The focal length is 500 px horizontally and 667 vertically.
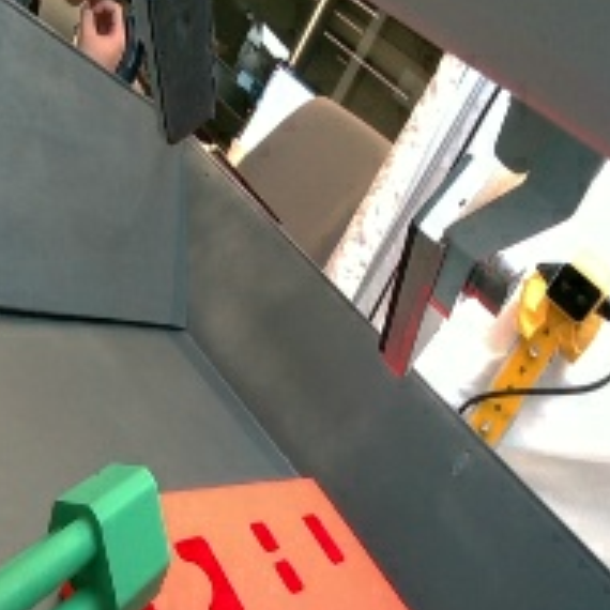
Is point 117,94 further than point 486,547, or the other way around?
point 117,94

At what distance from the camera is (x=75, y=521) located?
16.2 centimetres

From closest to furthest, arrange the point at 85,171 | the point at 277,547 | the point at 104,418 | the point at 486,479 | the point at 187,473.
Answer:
the point at 277,547 < the point at 104,418 < the point at 187,473 < the point at 85,171 < the point at 486,479

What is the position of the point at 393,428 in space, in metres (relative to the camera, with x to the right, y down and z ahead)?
(0.093, 0.099, 0.543)

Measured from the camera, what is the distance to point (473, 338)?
24.44 inches

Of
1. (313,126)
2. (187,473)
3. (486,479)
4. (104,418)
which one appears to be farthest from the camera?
(313,126)

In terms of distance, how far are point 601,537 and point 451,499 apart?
18.9 centimetres

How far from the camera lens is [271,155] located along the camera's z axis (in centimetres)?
127.6

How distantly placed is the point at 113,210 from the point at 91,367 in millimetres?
150

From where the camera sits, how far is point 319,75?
533.3 cm

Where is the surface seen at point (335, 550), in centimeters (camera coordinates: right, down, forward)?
(2.3, 14.2, 38.6)

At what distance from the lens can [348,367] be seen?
565 mm

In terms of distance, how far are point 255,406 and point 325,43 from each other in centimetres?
523.8

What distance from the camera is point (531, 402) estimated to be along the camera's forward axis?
592mm

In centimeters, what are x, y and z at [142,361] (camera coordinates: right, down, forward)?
(-16.2, 4.2, 48.9)

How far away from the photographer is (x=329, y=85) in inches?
208.49

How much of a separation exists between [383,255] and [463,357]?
133 mm

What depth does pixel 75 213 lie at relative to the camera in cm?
46.1

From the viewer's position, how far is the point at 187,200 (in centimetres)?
65.1

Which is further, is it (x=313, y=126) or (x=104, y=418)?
(x=313, y=126)

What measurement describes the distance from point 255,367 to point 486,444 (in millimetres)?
256

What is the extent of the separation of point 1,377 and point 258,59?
205.02 inches
